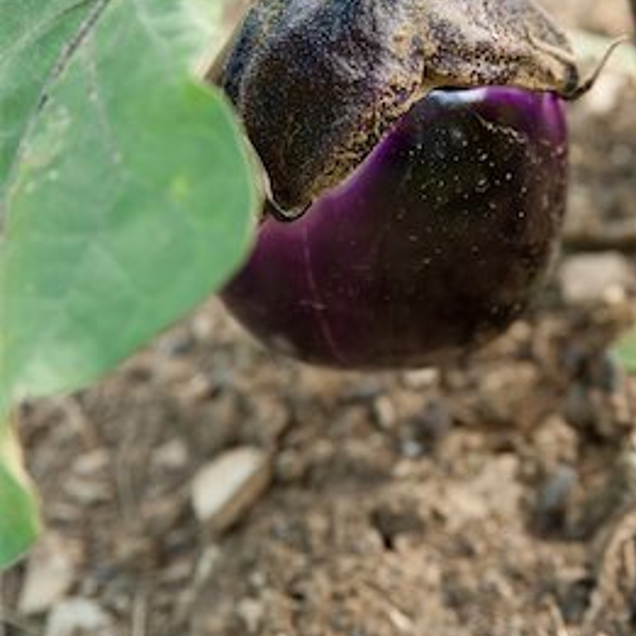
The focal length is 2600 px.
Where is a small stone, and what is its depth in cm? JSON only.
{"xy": [47, 576], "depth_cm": 89.5}
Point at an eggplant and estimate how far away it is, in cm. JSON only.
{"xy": [417, 237], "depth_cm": 72.8}
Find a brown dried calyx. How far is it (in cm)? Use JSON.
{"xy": [371, 18], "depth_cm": 67.3}
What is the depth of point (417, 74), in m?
0.675
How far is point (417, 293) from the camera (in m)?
0.742
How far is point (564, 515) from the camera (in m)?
0.844
